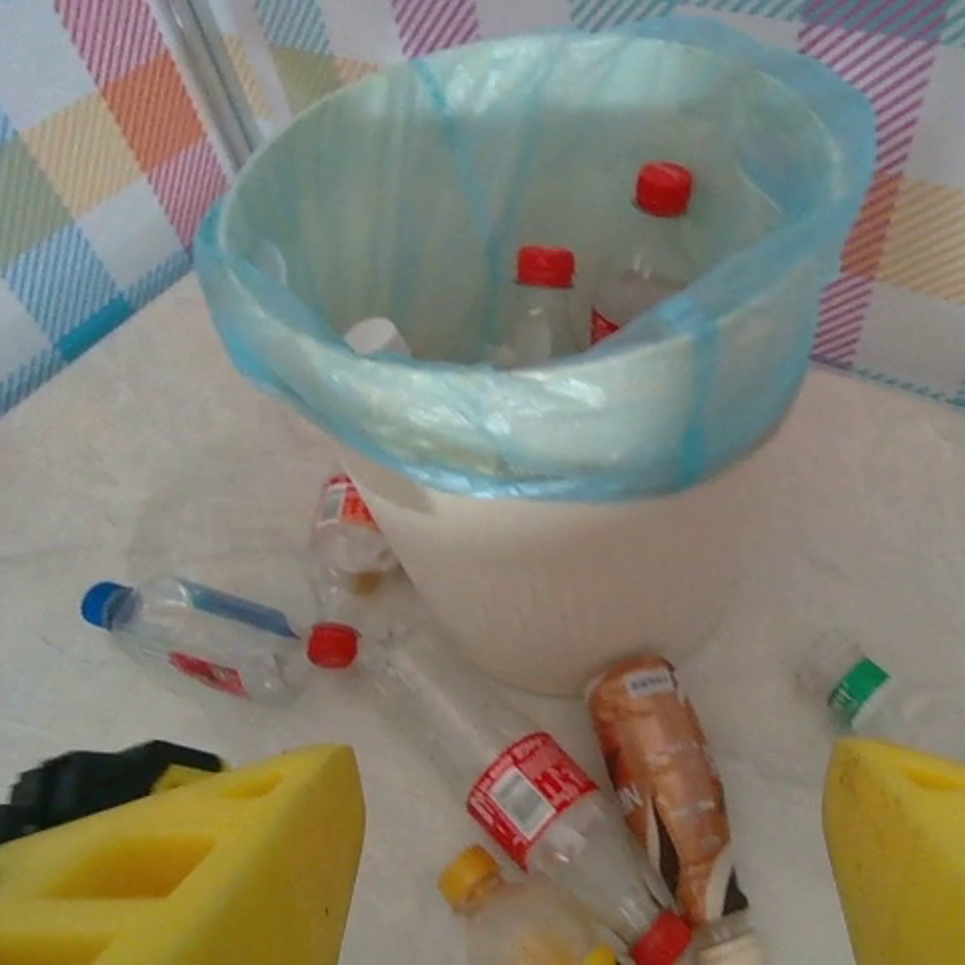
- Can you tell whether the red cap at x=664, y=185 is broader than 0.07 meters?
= No
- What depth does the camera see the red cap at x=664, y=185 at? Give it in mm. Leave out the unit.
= 415
